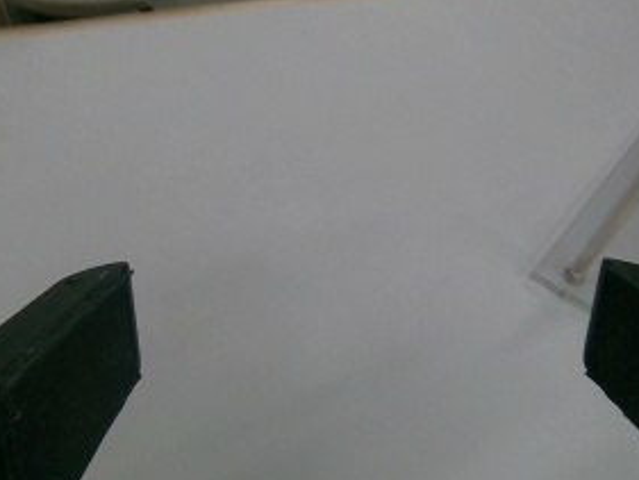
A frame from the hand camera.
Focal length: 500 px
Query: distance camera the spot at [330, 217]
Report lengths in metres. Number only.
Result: 0.220
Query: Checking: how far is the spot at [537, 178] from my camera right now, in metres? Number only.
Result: 0.255
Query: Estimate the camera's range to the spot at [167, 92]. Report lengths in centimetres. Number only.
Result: 27.4
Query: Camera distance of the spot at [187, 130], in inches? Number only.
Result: 9.9
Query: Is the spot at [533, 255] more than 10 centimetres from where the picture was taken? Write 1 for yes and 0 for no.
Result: 1
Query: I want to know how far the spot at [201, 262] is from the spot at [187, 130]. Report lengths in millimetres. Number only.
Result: 88
